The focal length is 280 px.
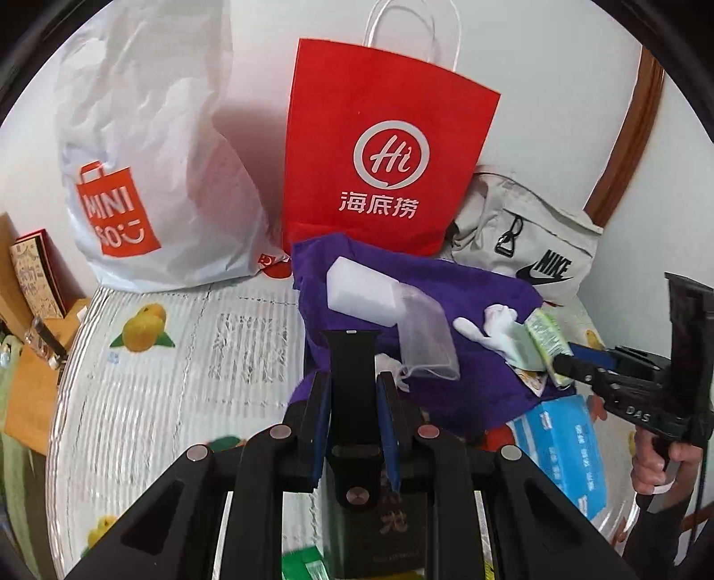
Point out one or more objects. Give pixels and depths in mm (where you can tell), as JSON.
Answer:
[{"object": "red bag", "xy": [383, 147], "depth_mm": 254}, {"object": "worktop", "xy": [147, 393], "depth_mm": 202}, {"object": "white bag", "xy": [147, 178], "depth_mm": 148}, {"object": "clear pouch", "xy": [428, 339]}, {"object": "white block", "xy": [362, 290], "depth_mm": 267}]

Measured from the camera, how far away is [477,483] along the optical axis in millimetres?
64

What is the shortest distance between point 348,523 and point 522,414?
0.222 m

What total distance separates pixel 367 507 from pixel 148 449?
0.670 ft

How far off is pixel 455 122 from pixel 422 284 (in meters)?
0.215

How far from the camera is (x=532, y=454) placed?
0.712 feet

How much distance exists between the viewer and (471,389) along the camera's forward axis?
27.0cm

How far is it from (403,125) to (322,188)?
115 mm

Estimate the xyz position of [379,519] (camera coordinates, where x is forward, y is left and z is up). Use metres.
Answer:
(0.134, -0.017, -0.131)

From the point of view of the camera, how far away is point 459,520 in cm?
4.5

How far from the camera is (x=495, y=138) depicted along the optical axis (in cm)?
35.7

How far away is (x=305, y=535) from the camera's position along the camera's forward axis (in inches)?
6.37

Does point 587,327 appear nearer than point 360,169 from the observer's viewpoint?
No

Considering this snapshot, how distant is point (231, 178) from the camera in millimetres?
226

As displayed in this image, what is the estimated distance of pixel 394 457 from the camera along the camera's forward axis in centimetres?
7.2

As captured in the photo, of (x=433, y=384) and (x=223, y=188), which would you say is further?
(x=433, y=384)

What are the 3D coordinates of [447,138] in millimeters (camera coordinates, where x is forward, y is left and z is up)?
(249, -106, 192)

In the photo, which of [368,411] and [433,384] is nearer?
[368,411]
